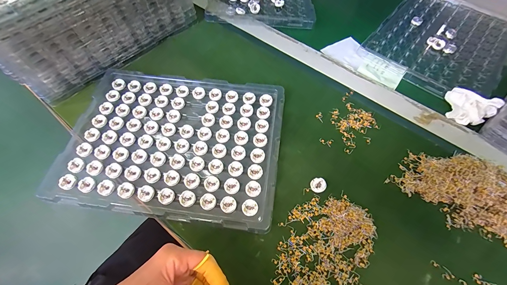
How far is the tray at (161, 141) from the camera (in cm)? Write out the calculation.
Edges: (46, 173), (274, 204)
Real size ≈ 38.4 cm
Size in pixels = √((274 - 46)² + (204 - 173)²) = 230 px
Focal length ≈ 240 px
Depth = focal length · real size / size in pixels = 240 · 38.4 / 230 = 40.1 cm
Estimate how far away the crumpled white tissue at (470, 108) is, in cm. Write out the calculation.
Edges: (444, 97), (497, 112)
Real size ≈ 9.9 cm
Size in pixels = √((497 - 444)² + (112 - 97)²) = 55 px
Depth = focal length · real size / size in pixels = 240 · 9.9 / 55 = 43.2 cm
